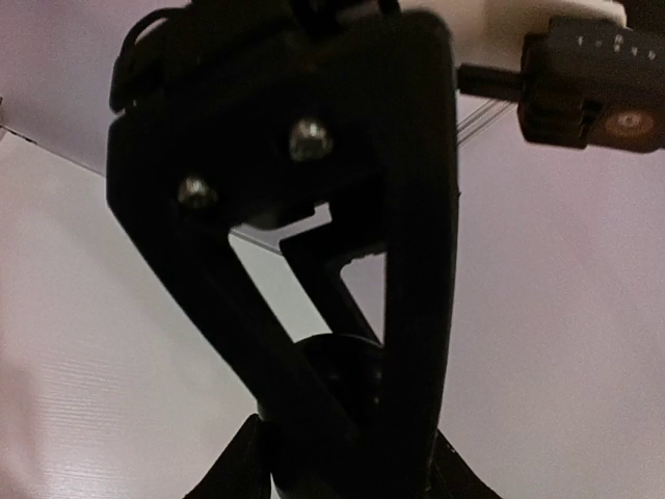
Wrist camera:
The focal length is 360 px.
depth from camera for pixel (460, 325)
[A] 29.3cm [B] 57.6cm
B
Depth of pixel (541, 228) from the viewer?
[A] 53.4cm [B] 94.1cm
A
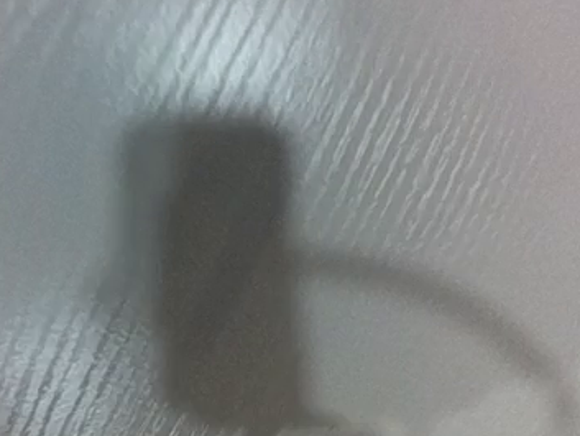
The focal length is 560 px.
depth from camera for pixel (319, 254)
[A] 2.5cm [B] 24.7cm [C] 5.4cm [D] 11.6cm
D
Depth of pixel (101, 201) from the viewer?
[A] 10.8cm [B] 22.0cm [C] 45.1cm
A
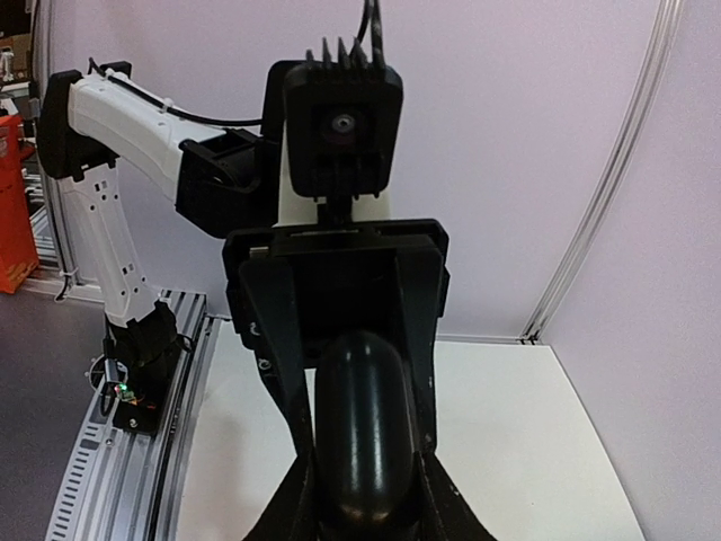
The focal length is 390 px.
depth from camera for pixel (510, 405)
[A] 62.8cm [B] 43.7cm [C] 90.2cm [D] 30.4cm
A
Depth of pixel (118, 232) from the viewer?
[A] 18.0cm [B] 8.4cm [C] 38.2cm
C
